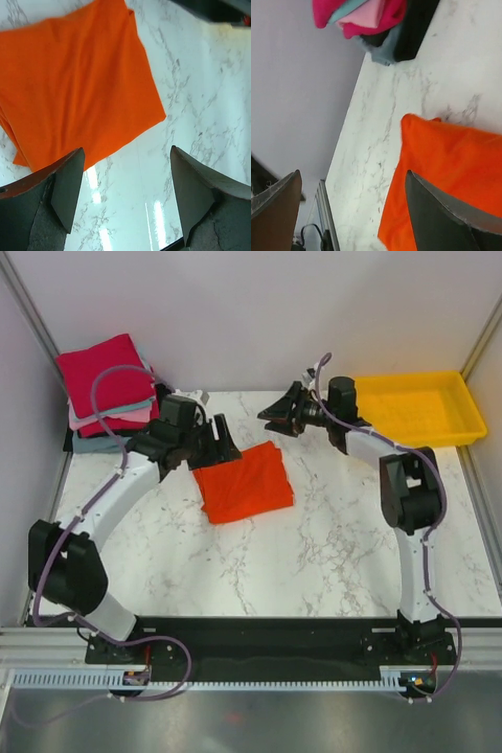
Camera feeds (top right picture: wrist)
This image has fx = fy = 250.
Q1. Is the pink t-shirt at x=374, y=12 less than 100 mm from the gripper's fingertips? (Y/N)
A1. N

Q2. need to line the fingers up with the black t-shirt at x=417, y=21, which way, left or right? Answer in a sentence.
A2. I'm going with right.

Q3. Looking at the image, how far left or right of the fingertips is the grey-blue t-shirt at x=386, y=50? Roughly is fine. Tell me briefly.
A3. About 60 mm to the right, I think.

